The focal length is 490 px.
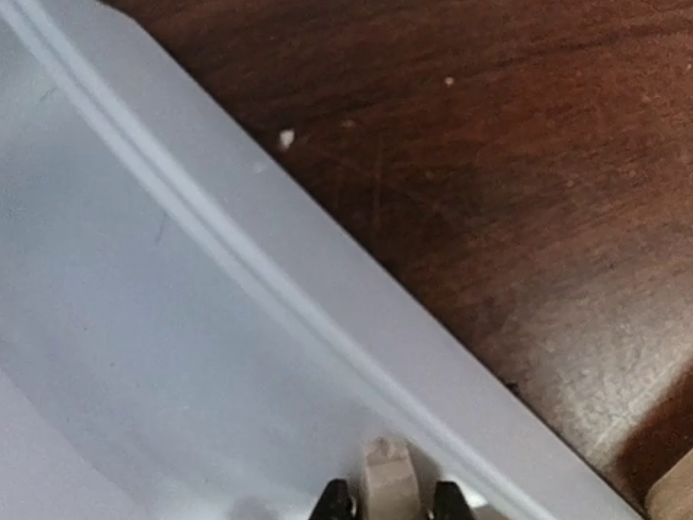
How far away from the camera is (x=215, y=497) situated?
0.098m

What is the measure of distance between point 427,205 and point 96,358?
0.243 feet

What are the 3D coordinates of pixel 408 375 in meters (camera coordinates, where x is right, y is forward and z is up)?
(0.007, 0.054, -0.013)

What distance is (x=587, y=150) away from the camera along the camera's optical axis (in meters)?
0.081

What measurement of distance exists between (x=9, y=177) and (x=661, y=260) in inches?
5.36

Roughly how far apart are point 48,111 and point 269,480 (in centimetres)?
8.8

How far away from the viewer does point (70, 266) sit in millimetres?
90

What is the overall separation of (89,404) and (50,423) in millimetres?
16

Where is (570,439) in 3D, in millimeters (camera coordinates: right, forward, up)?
(47, 93, -39)

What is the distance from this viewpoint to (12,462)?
0.285ft

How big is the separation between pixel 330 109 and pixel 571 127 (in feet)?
0.144

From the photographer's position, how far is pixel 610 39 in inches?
3.00

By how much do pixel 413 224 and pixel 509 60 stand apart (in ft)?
0.113

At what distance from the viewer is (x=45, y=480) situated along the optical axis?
9.0cm

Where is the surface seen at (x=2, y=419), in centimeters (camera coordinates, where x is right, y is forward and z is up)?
(-8.0, 9.1, -3.7)

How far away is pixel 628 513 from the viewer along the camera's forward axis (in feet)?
0.282

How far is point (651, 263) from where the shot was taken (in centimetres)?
8.4

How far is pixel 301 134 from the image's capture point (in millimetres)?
85
